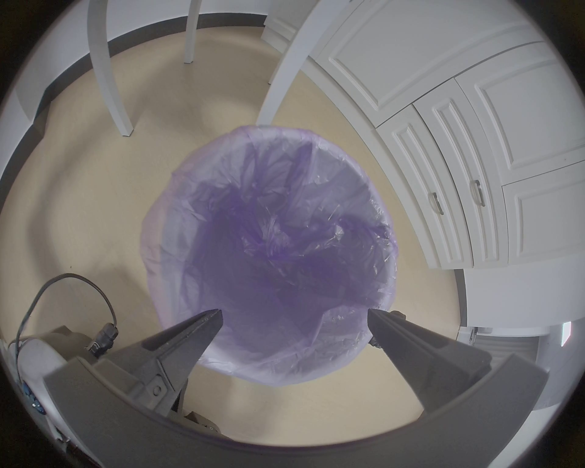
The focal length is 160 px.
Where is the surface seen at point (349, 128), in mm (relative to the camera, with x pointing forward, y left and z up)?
(585, -249, 463)

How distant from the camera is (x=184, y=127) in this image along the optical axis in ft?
0.981

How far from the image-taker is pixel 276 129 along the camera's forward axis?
12.3 cm

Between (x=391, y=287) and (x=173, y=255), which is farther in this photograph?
(x=391, y=287)

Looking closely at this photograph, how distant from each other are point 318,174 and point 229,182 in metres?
0.104

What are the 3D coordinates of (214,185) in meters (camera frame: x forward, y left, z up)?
(0.110, 0.059, 0.038)

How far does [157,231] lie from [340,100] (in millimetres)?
797

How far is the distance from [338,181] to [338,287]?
13.7cm

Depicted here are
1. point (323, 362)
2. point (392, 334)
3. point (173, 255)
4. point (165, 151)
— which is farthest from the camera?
point (165, 151)

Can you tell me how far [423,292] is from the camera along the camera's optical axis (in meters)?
0.672

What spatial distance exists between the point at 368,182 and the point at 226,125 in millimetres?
391

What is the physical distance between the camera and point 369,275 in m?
0.185

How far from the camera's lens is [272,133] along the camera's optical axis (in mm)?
123

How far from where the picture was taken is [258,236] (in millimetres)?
252

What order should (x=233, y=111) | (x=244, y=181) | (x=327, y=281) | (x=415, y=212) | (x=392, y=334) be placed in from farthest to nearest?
(x=415, y=212)
(x=233, y=111)
(x=327, y=281)
(x=244, y=181)
(x=392, y=334)

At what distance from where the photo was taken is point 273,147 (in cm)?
13.7

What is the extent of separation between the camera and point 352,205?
0.641ft

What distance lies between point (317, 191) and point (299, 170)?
0.120ft

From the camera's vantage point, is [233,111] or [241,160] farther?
[233,111]

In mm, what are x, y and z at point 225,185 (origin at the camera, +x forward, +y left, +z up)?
(123, 56, 41)

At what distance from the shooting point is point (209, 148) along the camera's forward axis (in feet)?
0.317

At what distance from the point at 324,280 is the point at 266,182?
0.157 meters

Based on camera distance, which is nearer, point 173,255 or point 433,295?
point 173,255
